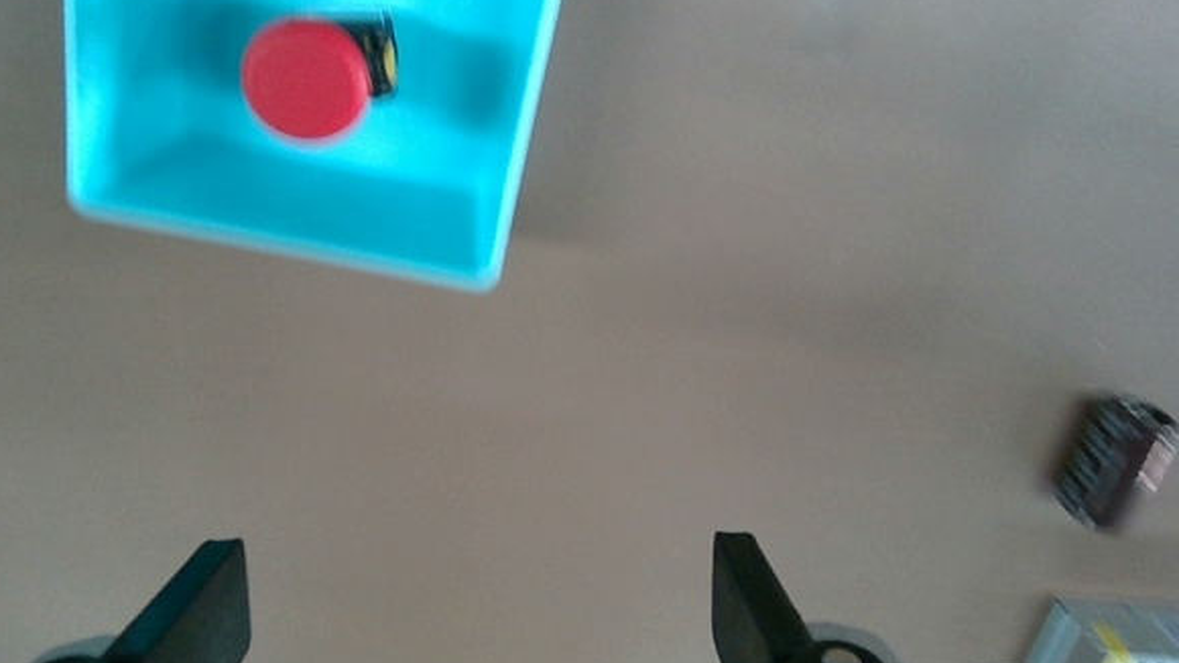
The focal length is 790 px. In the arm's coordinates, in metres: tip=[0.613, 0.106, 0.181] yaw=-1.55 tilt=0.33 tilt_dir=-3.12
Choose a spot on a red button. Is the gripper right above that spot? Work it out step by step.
Red button: pixel (305, 66)
Spot straight below the gripper: (508, 223)
Offset right in the image ~ -0.054 m
Offset up in the image ~ 0.082 m
Image right, in the arm's axes = (cos(yaw), sin(yaw)) = (cos(-1.55), sin(-1.55)) = (0.021, -1.000)
Image up, in the arm's axes = (-sin(yaw), cos(yaw)) = (1.000, 0.021)
Move = offset right * image right + offset up * image up = -0.054 * (0.021, -1.000) + 0.082 * (1.000, 0.021) = (0.081, 0.056) m
Target = tip + move = (0.613, 0.106) + (0.081, 0.056) = (0.694, 0.162) m
Length of the move = sqrt(0.081**2 + 0.056**2) = 0.098 m
Lined up (within 0.02 m)? 0.098 >= 0.02, so no
